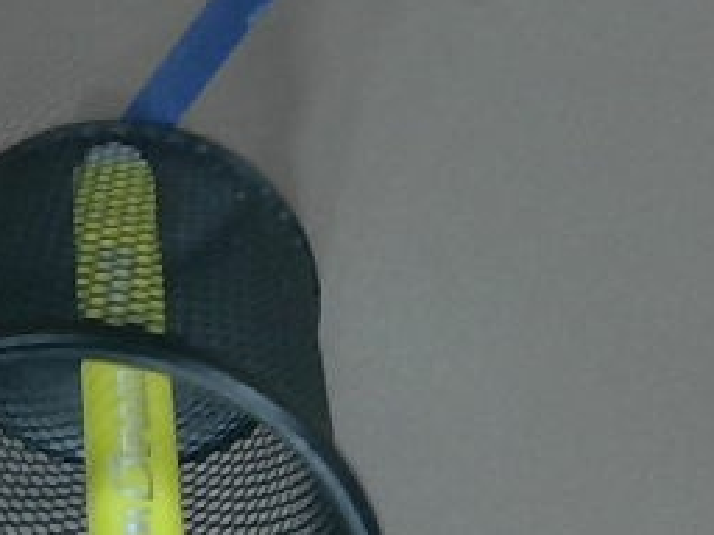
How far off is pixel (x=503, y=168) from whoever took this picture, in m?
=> Close to 0.268 meters.
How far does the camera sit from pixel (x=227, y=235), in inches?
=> It's roughly 10.0 inches from the lens.
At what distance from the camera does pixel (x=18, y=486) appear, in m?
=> Around 0.270 meters.
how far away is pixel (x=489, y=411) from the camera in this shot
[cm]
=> Roughly 29.2 centimeters from the viewpoint.
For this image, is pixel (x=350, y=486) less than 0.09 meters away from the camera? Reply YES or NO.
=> NO
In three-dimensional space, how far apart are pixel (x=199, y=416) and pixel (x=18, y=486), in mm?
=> 41 millimeters
